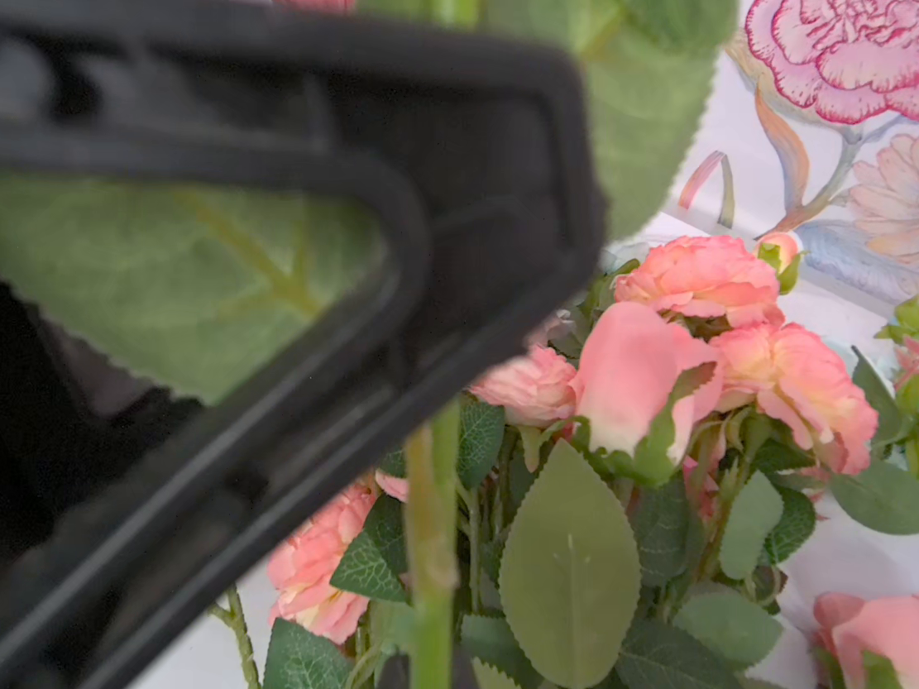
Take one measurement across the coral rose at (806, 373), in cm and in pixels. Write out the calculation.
Physical size ≈ 3.7 cm
Edge pixels: (780, 421), (824, 342)
Apparent size = sqrt((824 - 780)^2 + (421 - 342)^2) = 90 px
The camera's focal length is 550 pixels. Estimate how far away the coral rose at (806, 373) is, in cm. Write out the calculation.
Distance from the camera = focal length * physical size / apparent size = 550 * 3.7 / 90 = 22.6 cm
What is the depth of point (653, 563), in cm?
20.9
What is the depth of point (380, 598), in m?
0.181
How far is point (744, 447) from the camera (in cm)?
24.8
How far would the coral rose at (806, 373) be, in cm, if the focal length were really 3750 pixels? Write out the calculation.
Distance from the camera = focal length * physical size / apparent size = 3750 * 3.7 / 90 = 154.2 cm
